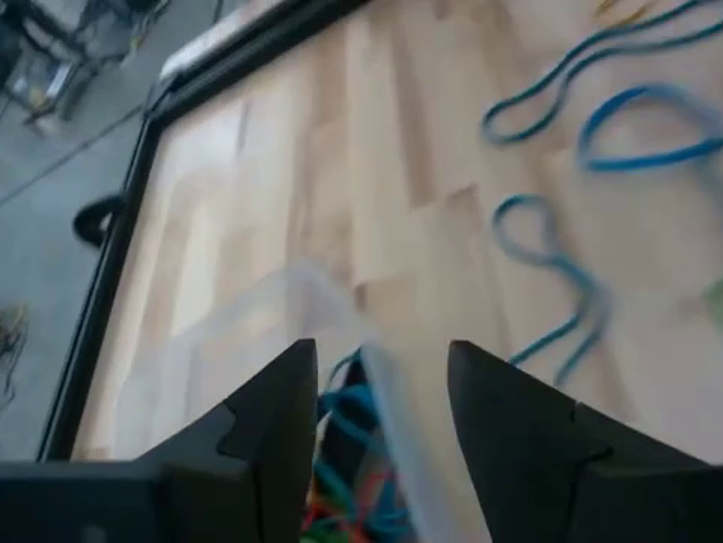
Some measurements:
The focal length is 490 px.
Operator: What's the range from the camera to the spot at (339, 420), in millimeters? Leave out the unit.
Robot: 241
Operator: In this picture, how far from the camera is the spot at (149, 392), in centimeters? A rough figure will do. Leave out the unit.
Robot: 37
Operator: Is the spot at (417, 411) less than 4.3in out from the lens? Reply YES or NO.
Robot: NO.
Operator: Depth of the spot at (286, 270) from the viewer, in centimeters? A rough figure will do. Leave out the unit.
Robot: 36
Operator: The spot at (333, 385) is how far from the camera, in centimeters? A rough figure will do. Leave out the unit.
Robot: 28
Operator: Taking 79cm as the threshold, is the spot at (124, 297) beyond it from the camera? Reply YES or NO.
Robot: NO.
